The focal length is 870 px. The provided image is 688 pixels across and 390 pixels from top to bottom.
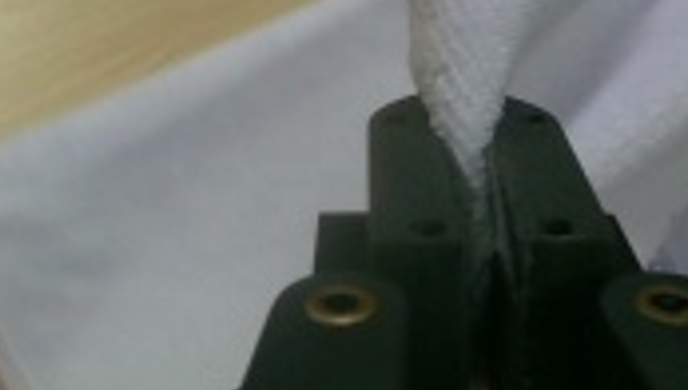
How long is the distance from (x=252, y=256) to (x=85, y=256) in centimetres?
5.6

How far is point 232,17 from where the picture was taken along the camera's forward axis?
1.271ft

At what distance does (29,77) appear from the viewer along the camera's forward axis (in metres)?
0.342

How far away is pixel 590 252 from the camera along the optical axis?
77 mm

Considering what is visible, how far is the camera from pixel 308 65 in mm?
375

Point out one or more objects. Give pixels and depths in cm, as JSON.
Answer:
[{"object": "stitched hem", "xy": [467, 61], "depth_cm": 10.7}]

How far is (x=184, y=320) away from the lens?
287 mm

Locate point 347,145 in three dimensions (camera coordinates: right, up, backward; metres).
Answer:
(0.002, 0.021, -0.349)

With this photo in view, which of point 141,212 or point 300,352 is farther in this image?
point 141,212

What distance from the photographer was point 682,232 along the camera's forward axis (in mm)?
349

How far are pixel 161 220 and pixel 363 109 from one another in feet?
0.331

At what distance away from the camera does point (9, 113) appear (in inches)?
12.95

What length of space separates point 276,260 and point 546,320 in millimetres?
233

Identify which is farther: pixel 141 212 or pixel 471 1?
pixel 141 212

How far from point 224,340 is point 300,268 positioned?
0.038 m

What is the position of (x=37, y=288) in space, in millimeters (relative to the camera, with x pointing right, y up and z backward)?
(-98, -29, -285)

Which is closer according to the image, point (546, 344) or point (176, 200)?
point (546, 344)

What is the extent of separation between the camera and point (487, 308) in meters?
0.091
